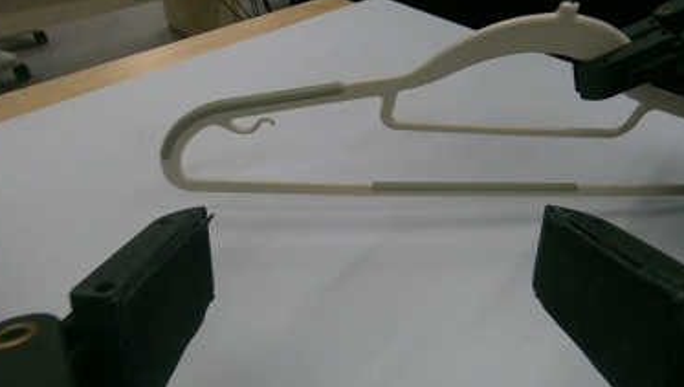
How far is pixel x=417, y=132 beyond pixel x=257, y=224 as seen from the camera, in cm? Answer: 9.1 centimetres.
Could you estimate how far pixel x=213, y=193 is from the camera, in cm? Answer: 29.5 centimetres.
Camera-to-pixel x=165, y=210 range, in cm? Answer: 28.0 centimetres.
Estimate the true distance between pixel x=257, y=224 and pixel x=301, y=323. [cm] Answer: 8.2 centimetres.
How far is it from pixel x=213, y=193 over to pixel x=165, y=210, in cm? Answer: 3.5 centimetres.
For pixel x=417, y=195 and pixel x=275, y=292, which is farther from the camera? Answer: Pixel x=417, y=195.
